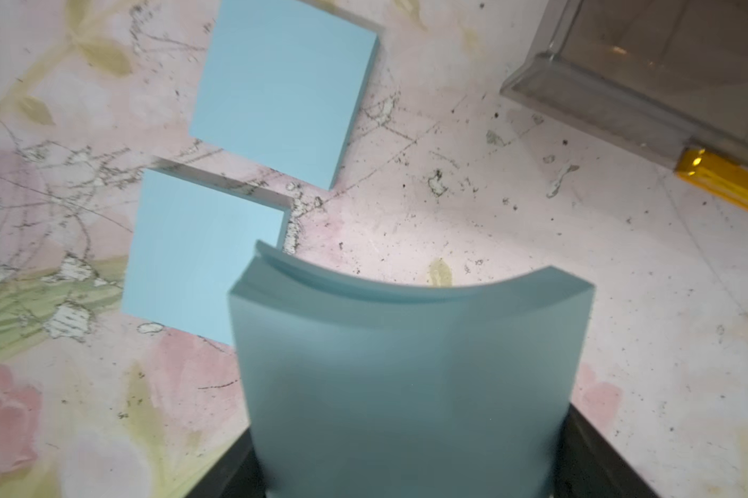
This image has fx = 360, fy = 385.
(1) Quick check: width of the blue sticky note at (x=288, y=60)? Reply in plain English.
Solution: 79 mm, roughly.
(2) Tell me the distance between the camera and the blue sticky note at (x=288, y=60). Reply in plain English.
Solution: It's 176 mm away.
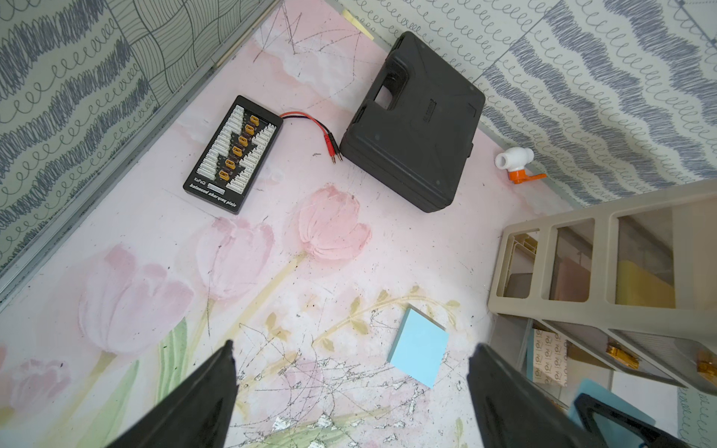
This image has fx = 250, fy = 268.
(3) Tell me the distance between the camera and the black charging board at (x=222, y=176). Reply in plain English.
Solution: It's 315 mm away.
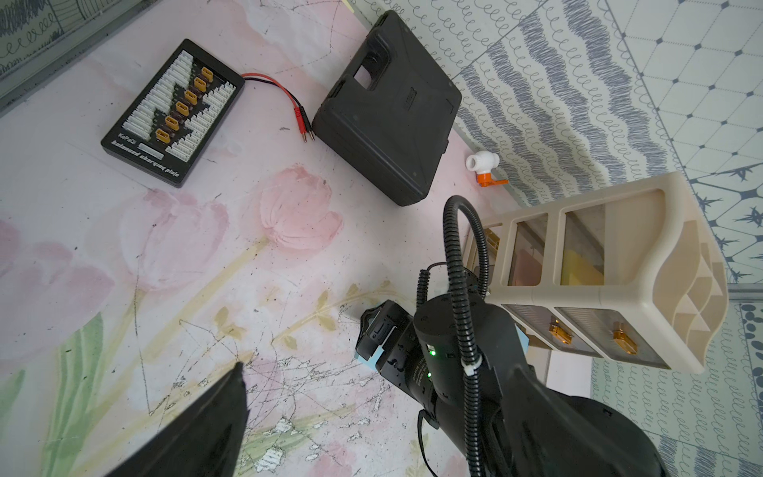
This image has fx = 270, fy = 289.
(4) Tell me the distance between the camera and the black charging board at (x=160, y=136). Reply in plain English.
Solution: It's 265 mm away.
